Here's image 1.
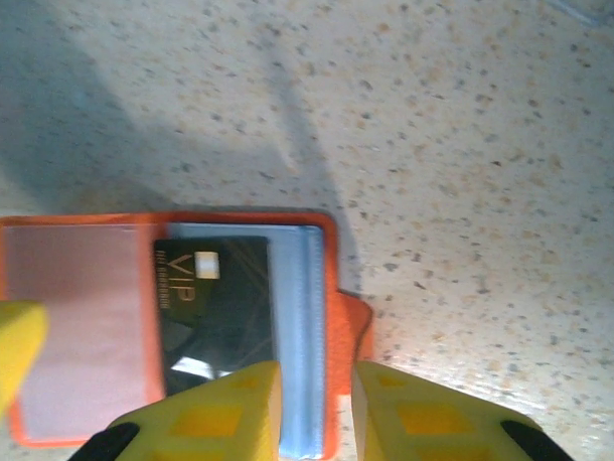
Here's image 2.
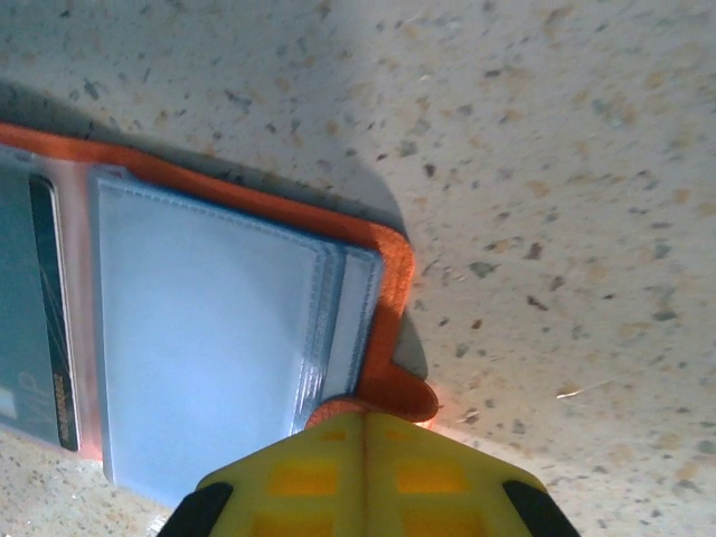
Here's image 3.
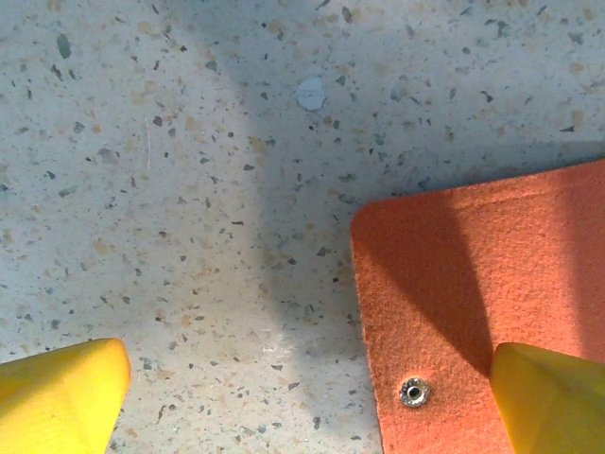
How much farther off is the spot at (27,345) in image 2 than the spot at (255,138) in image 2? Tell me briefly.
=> The spot at (27,345) in image 2 is farther by 0.029 m.
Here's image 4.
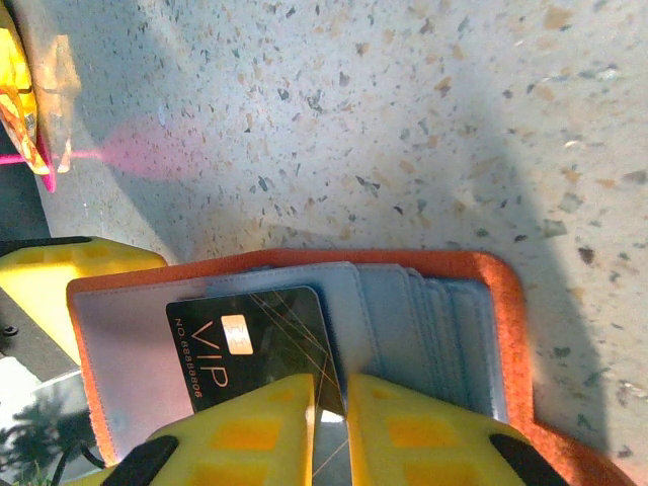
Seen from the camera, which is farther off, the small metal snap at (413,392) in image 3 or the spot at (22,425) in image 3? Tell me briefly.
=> I think the small metal snap at (413,392) in image 3.
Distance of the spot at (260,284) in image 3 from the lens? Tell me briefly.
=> It's roughly 0.103 m from the lens.
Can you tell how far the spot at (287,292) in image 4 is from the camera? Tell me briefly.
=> Approximately 0.091 m.
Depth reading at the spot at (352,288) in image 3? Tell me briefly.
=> The depth is 0.102 m.
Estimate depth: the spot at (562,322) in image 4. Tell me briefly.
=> 0.061 m or so.
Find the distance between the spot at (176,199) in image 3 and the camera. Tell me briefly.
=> About 0.099 m.
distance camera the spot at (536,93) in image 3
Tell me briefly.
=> The spot at (536,93) in image 3 sits about 0.088 m away.
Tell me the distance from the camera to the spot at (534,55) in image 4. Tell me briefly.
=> Roughly 0.055 m from the viewpoint.
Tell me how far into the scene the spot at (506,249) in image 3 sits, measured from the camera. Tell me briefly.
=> About 0.093 m from the camera.
